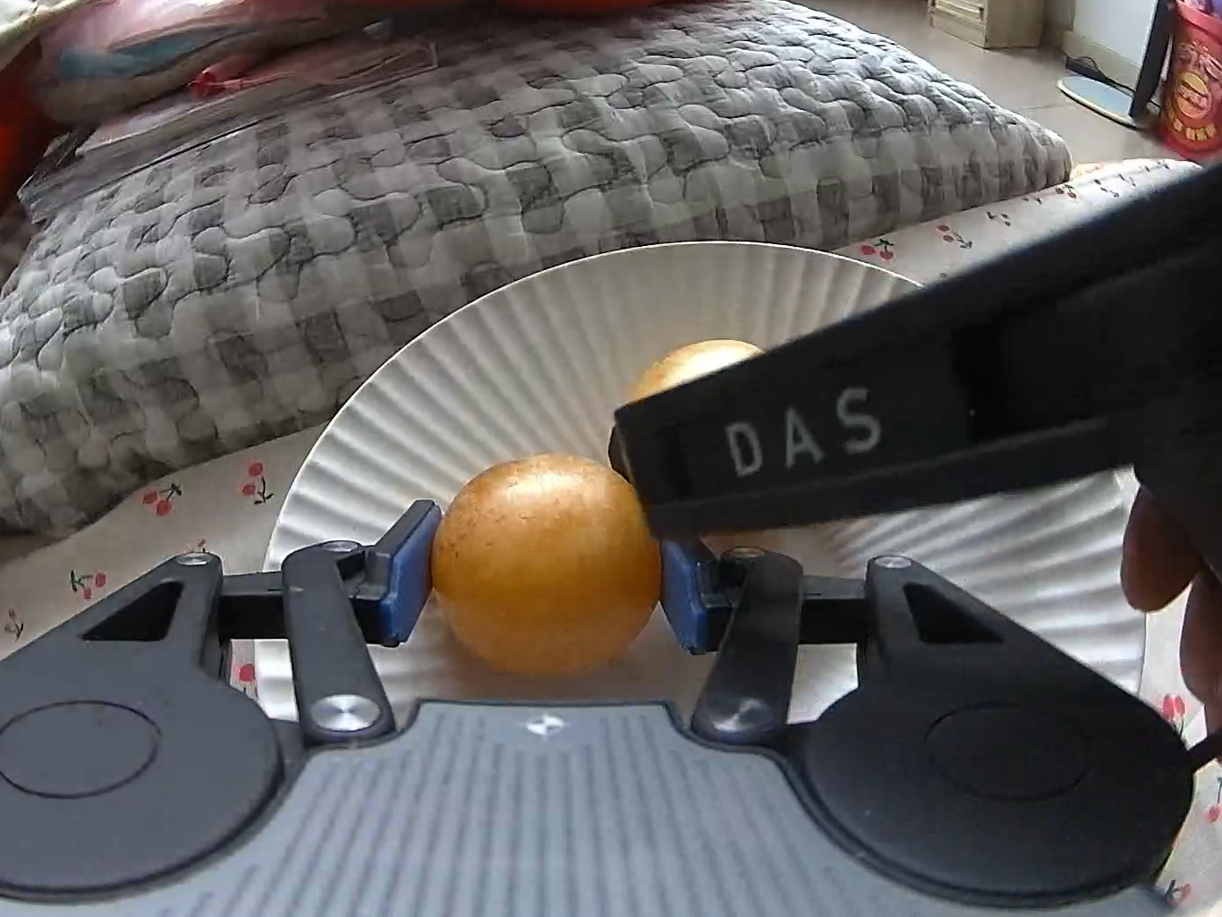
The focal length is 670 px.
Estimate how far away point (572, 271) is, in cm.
21.1
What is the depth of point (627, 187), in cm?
24.0
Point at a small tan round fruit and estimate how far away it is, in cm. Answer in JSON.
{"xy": [546, 564], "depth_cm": 12.4}
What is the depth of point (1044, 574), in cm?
12.0
